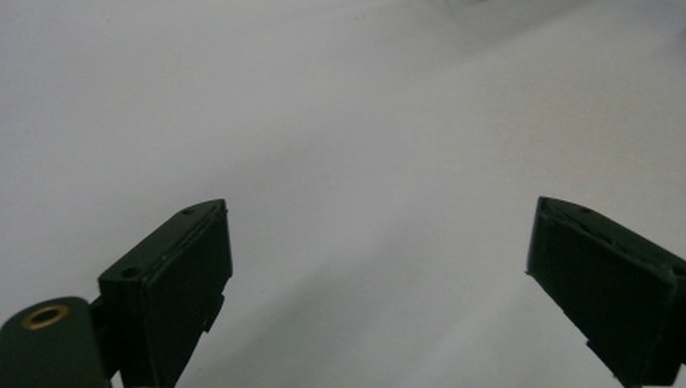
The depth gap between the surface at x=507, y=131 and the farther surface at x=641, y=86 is 4.5 centimetres.
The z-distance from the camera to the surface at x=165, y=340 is 6.5 centimetres.
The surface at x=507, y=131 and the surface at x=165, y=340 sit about 20.7 centimetres from each other.
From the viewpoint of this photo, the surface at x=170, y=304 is 6.7 centimetres away.
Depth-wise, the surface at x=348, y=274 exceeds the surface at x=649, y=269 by 8.3 centimetres.
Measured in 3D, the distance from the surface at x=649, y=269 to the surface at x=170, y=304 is 8.9 centimetres.
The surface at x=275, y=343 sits 12.7 centimetres from the camera.
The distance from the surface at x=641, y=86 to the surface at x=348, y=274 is 26.8 centimetres.
